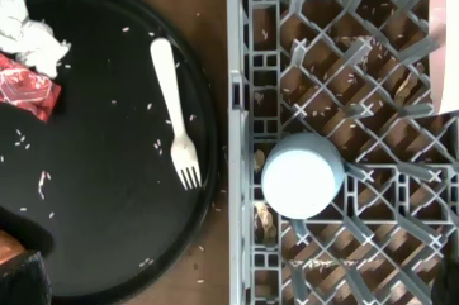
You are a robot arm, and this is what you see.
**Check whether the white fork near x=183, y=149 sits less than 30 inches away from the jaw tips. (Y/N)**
Y.

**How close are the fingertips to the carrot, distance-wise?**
16.5 inches.

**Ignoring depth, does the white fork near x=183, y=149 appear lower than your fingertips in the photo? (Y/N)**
N.

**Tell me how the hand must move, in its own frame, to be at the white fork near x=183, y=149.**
2.2 inches left, 5.0 inches down and 11.8 inches forward.

